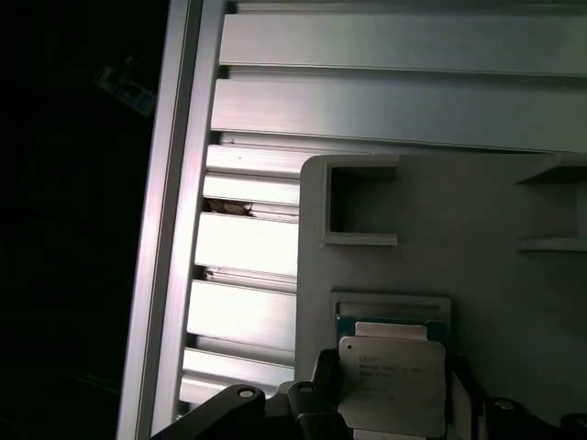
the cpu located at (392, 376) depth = 13.0 centimeters
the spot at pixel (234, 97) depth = 21.1 centimeters
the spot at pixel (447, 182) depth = 18.2 centimeters
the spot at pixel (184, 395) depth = 20.7 centimeters
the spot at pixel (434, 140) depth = 19.0 centimeters
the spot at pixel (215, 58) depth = 21.4 centimeters
